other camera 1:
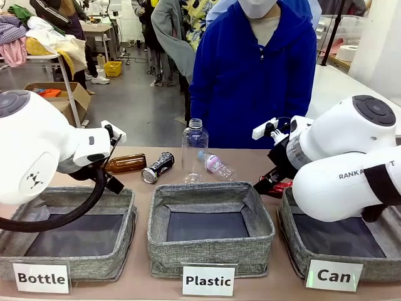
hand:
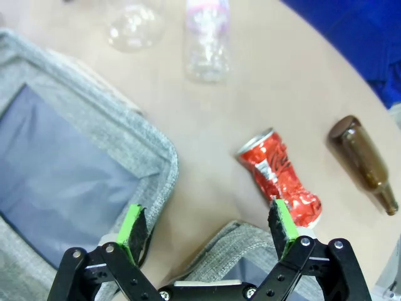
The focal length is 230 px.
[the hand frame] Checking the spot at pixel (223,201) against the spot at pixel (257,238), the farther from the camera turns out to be the spot at pixel (223,201).
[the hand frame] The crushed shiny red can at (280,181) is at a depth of 24 centimetres.
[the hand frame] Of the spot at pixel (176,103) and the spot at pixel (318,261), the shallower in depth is the spot at pixel (318,261).
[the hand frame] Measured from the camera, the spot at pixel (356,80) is 32 centimetres away.
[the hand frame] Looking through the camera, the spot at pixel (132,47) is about 27 centimetres away.
